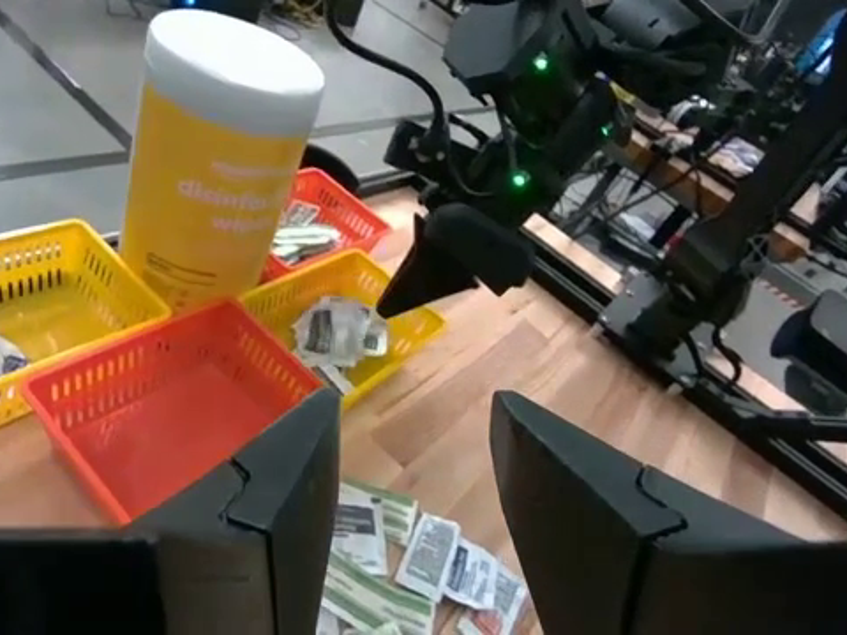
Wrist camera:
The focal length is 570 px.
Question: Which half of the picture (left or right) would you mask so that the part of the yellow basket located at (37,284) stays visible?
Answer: right

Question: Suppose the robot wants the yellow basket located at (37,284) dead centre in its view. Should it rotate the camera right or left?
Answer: left

